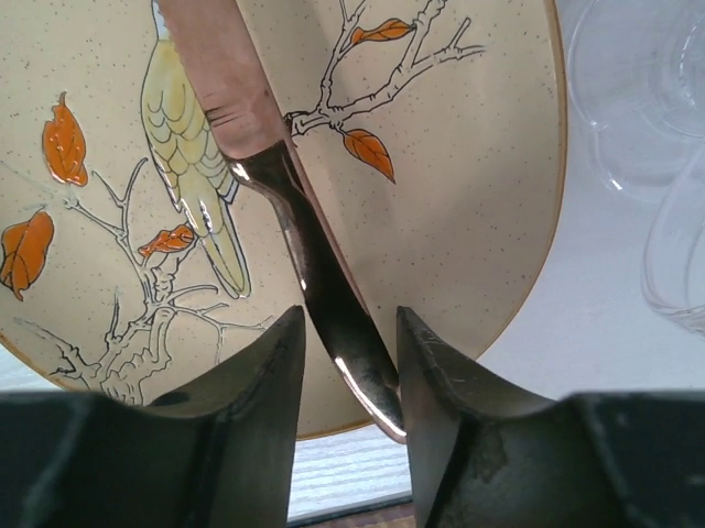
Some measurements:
**What's the distance from my viewpoint to the bird-painted plate at pixel (x=463, y=165)? Roughly is fine. Say it as you would aloud.**
Five inches

**What's the distance from my viewpoint to point (x=285, y=79)? Roughly is fine. Say it as you would aloud.**
Five inches

**What's the distance from my viewpoint to the knife at pixel (x=320, y=286)? Roughly is fine. Say it as you would aloud.**
Five inches

